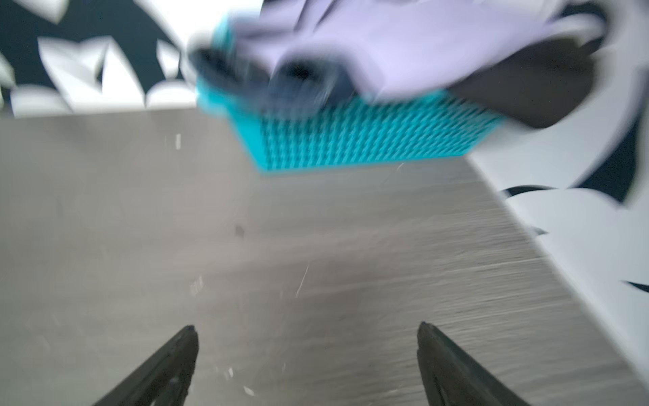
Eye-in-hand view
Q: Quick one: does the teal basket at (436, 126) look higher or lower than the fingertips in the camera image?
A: The teal basket at (436, 126) is higher in the camera image.
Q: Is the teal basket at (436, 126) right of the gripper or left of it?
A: From what I can see, right.
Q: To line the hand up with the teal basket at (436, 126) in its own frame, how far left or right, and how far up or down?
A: Go 5.2 in right and 1.9 in up.
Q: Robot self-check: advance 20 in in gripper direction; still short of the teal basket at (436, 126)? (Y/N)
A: N
